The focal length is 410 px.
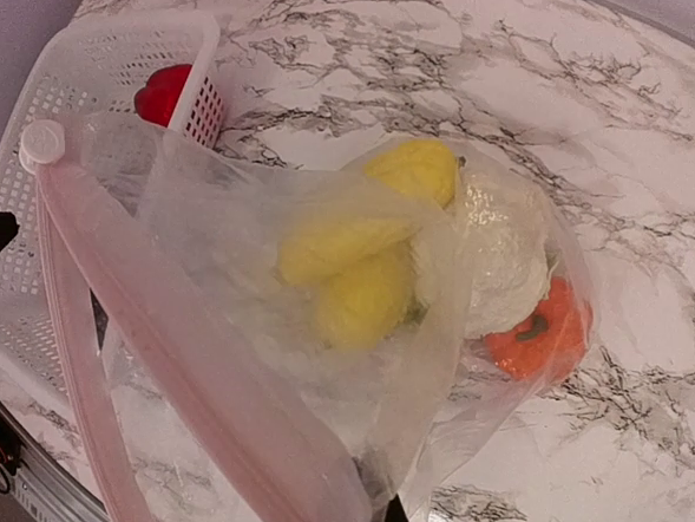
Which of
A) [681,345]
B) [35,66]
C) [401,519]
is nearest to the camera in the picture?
[401,519]

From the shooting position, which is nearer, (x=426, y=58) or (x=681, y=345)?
(x=681, y=345)

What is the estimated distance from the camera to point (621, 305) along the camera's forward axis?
0.278m

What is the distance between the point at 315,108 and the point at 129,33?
0.198m

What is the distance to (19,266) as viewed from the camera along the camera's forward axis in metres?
0.370

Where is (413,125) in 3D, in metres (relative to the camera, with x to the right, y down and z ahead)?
(0.057, -0.116, 0.333)

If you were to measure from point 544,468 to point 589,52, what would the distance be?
1.230ft

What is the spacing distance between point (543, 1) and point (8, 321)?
2.146ft

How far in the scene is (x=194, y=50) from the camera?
1.004 ft

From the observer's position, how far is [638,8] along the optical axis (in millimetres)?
299

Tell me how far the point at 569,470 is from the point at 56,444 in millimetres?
559

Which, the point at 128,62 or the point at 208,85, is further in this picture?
the point at 128,62

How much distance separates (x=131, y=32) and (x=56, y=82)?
137 mm

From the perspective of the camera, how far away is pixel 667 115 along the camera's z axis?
28.3cm

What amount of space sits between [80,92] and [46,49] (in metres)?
0.072

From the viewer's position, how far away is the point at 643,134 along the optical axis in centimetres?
28.7

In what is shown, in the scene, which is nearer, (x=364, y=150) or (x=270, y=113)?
(x=364, y=150)

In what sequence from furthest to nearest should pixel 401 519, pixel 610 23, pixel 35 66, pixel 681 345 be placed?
pixel 35 66 > pixel 610 23 > pixel 681 345 > pixel 401 519

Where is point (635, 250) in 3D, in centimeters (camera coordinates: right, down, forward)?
(23.9, -0.9, 28.0)

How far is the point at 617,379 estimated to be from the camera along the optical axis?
0.271 m

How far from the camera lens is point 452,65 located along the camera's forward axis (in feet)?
1.091

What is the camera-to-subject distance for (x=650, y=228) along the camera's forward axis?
27.9 centimetres

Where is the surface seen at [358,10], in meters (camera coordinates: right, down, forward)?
(0.011, -0.255, 0.361)
